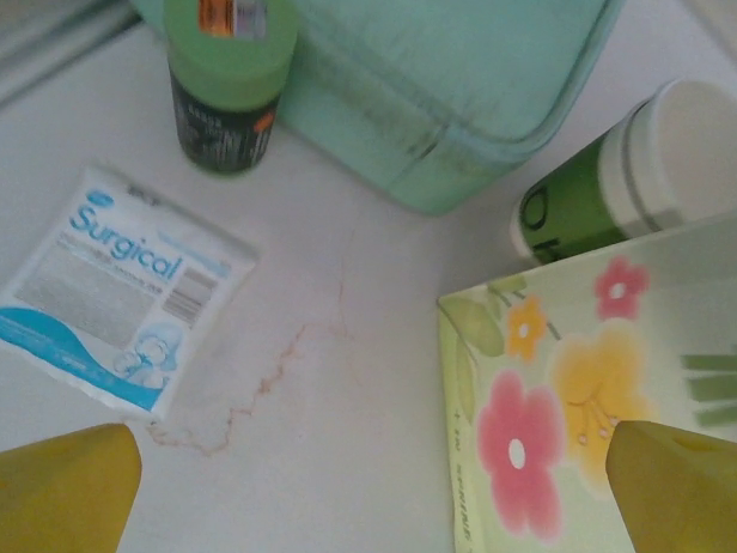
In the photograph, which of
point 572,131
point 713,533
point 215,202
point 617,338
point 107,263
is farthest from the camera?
point 572,131

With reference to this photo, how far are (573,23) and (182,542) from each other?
344 millimetres

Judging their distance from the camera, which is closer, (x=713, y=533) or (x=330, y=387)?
(x=713, y=533)

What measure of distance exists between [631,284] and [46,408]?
0.260 meters

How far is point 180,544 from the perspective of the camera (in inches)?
9.16

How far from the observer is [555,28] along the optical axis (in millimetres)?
253

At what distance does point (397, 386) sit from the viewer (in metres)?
0.284

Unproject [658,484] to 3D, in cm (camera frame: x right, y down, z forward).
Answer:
(4.9, 3.5, 8.0)

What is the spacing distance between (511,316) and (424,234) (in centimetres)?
10.2

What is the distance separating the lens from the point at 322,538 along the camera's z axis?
0.255 metres

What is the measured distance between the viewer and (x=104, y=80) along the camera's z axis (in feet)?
0.846

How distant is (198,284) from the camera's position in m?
0.250

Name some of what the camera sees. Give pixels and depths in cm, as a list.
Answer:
- green-capped bottle [227, 77]: 17.6 cm
- green-and-white paper cup [586, 189]: 25.2 cm
- mint-green pouch [458, 70]: 22.6 cm
- blue-and-white packet [113, 290]: 23.5 cm

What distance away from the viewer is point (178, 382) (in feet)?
0.795

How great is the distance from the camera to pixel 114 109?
0.842 ft

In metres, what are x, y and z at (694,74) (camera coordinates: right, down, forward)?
(0.299, -0.185, 0.428)

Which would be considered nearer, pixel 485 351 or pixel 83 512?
pixel 83 512

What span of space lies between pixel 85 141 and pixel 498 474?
10.83 inches
